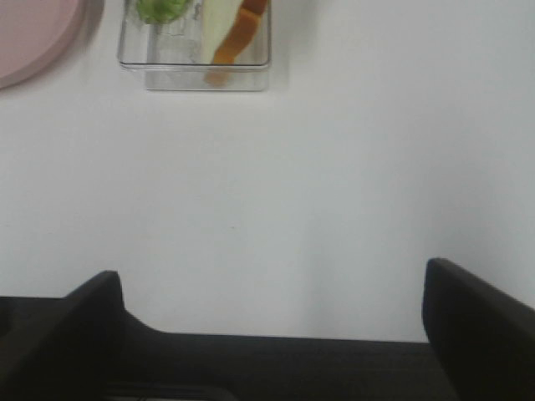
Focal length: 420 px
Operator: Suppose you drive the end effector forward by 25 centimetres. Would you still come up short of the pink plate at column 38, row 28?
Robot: yes
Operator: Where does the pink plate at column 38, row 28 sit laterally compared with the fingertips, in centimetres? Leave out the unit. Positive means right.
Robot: -21.8
